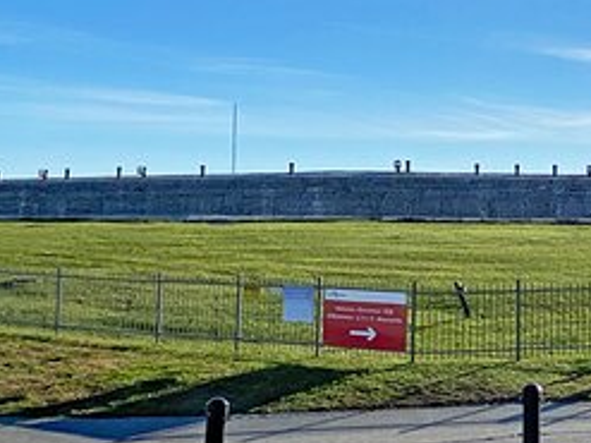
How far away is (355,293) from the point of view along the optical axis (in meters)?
16.6

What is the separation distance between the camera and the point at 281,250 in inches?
1424

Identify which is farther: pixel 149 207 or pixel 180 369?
pixel 149 207

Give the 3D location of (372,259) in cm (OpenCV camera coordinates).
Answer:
(279, 137, 3252)

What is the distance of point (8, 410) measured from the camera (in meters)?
14.0

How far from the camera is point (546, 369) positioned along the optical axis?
15546 millimetres

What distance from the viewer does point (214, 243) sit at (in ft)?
130

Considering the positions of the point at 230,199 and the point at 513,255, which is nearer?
the point at 513,255

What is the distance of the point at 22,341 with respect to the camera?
61.4 feet

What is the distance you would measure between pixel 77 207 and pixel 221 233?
28774 mm

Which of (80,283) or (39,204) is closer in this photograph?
(80,283)

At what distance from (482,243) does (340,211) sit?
86.3 ft

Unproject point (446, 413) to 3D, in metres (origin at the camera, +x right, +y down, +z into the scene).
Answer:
(2.20, 2.79, 13.11)

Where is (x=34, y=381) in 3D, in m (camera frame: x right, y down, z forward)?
(-3.99, 2.53, 15.51)

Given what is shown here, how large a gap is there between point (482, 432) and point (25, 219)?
6175 cm

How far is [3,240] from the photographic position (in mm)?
42357

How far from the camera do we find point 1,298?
24616 millimetres

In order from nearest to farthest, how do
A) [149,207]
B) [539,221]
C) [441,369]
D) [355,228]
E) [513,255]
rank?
[441,369] < [513,255] < [355,228] < [539,221] < [149,207]

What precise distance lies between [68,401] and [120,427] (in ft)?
6.05

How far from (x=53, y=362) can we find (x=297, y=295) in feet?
13.9

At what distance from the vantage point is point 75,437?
12.3 metres

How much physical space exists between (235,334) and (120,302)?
5.25m

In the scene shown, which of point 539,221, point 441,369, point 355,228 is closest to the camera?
point 441,369
